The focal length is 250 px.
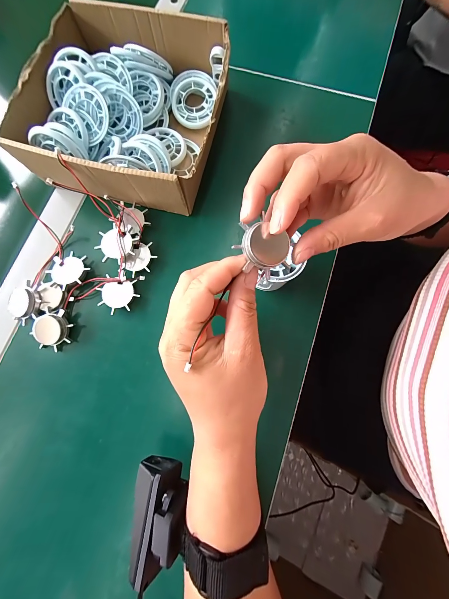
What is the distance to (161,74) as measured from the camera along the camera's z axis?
0.891ft

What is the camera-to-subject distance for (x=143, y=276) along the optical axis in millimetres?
261

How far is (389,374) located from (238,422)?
0.169 m

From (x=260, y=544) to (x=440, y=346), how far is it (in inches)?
7.42

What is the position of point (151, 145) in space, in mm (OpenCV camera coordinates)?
(-80, -168, 253)

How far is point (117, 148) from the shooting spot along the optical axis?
251mm

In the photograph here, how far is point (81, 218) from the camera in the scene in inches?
11.16

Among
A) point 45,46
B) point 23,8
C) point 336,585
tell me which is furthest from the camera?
point 336,585

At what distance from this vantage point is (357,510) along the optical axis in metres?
0.862

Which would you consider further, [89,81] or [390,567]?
[390,567]

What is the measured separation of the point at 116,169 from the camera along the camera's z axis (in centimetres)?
21.1

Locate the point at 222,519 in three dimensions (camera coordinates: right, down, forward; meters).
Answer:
(-0.003, 0.131, 0.162)

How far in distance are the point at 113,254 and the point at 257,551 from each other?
25.9 centimetres

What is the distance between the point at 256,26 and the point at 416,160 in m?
0.531

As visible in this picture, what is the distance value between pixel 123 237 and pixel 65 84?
191 mm

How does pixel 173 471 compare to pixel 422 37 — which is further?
pixel 422 37

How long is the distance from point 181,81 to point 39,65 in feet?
0.504

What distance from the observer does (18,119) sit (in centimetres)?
23.0

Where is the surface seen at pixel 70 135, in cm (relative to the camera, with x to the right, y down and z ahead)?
(-16.4, -17.5, 24.3)

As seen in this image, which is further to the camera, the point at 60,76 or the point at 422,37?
the point at 422,37

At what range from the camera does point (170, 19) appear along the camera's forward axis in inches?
9.49

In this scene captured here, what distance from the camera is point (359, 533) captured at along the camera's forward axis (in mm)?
864

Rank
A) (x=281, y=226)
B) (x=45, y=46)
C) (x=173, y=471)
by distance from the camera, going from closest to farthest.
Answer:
(x=281, y=226)
(x=173, y=471)
(x=45, y=46)
